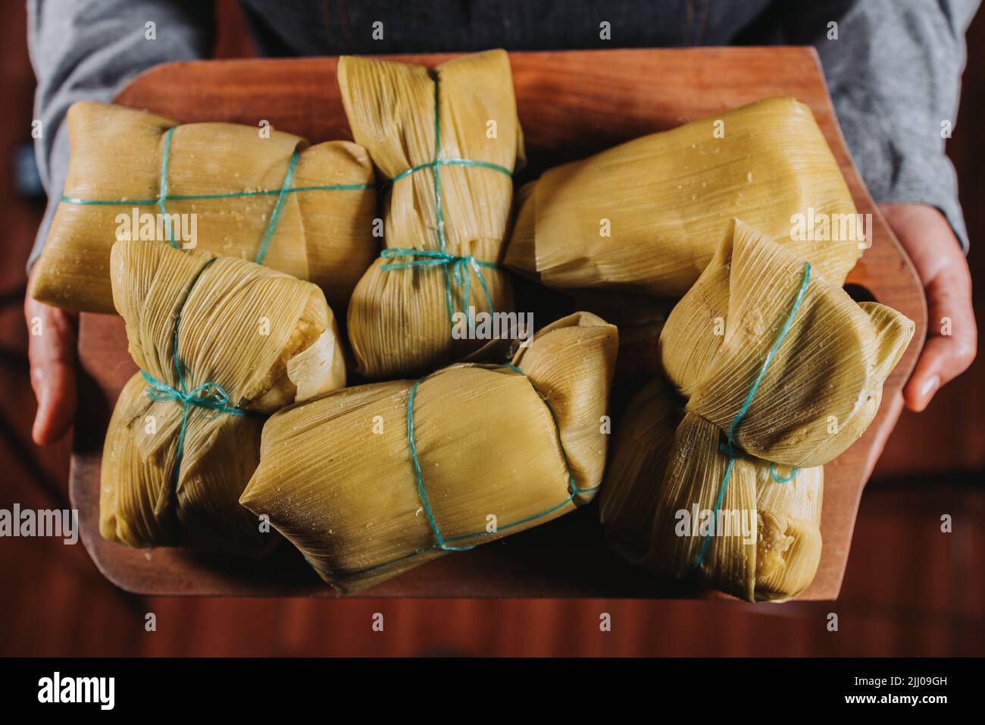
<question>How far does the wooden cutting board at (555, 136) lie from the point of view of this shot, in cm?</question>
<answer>39.7</answer>
